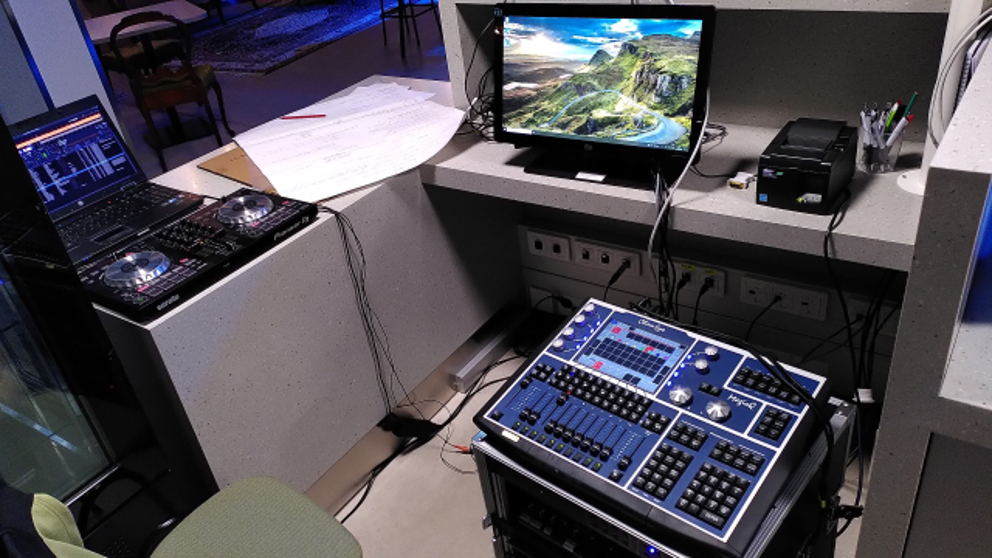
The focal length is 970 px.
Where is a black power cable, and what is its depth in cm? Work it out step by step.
Location: (427, 439)
Opposite edges: (341, 520), (521, 357)
Size in pixels = √((521 − 341)² + (520 − 357)²) = 243 px
Real size ≈ 61.5 cm
Distance from the camera = focal length × real size ÷ size in pixels = 970 × 61.5 ÷ 243 = 245.5 cm
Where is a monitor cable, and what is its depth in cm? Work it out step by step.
Location: (664, 208)
Opposite edges: (662, 312), (707, 89)
Size in pixels = √((707 − 662)² + (312 − 89)²) = 227 px
Real size ≈ 44.3 cm
Distance from the camera = focal length × real size ÷ size in pixels = 970 × 44.3 ÷ 227 = 189.3 cm
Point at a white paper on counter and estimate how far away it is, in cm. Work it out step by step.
Location: (354, 149)
Opposite edges: (262, 172), (461, 121)
Size in pixels = √((461 − 262)² + (172 − 121)²) = 205 px
Real size ≈ 46.4 cm
Distance from the camera = focal length × real size ÷ size in pixels = 970 × 46.4 ÷ 205 = 219.6 cm
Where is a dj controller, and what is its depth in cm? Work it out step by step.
Location: (191, 251)
Opposite edges: (92, 298), (312, 205)
Size in pixels = √((312 − 92)² + (298 − 205)²) = 239 px
Real size ≈ 45.7 cm
Distance from the camera = focal length × real size ÷ size in pixels = 970 × 45.7 ÷ 239 = 185.5 cm
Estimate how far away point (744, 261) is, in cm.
229.6
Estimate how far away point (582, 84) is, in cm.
202.0
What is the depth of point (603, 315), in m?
1.925
